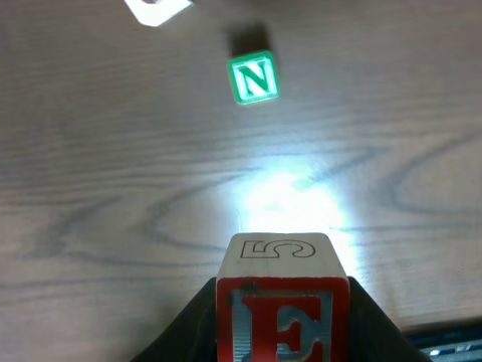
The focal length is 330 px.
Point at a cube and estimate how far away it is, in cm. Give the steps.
Location: (283, 282)
Endpoints: (217, 297), (348, 297)
Size in the image = 348 - 217 = 131 px
Physical size: about 2.9 cm
Distance from the camera = focal length * physical size / size in the image = 330 * 2.9 / 131 = 7.3 cm
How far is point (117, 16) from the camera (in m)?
0.222
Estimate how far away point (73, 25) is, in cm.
22.3
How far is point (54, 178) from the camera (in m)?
0.264
